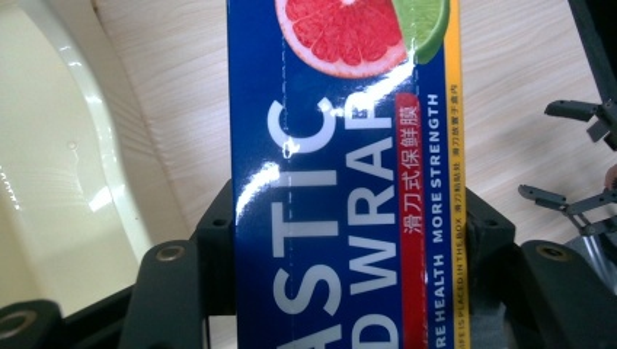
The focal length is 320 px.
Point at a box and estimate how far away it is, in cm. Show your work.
Position in the image: (342, 181)
Edges: (231, 177), (462, 171)
Size in pixels = √((462 - 231)² + (177 - 171)²) = 231 px
Physical size ≈ 5.2 cm
Depth = focal length · physical size / size in pixels = 320 · 5.2 / 231 = 7.2 cm
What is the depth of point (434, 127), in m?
0.070
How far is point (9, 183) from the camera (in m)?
0.288
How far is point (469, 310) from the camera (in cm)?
7.2
